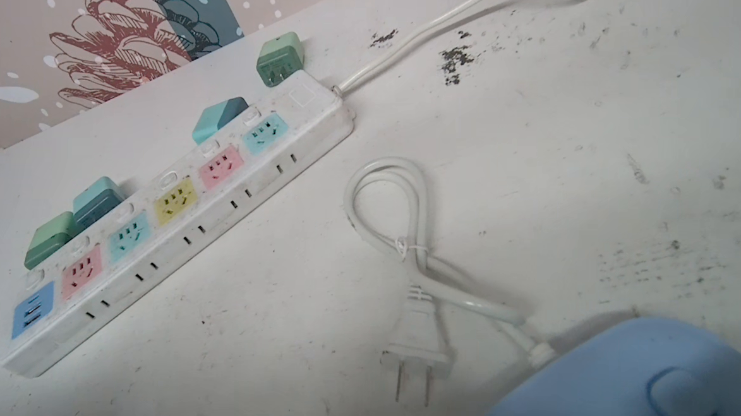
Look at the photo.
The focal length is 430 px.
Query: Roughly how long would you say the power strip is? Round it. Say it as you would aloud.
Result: Eleven inches
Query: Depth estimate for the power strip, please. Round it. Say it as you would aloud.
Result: Twelve inches
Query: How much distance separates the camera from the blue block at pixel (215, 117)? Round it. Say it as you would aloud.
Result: Fifteen inches
